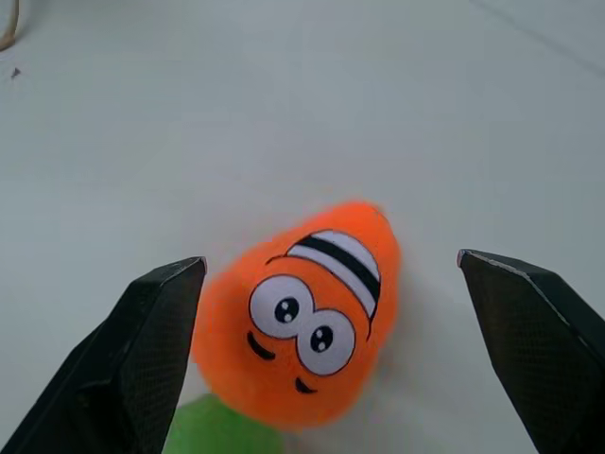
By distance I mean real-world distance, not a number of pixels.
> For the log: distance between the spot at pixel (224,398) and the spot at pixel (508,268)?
Estimated: 9.5 cm.
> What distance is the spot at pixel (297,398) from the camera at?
The camera is 12.1 cm from the spot at pixel (297,398).
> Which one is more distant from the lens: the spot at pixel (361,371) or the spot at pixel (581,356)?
It's the spot at pixel (361,371).
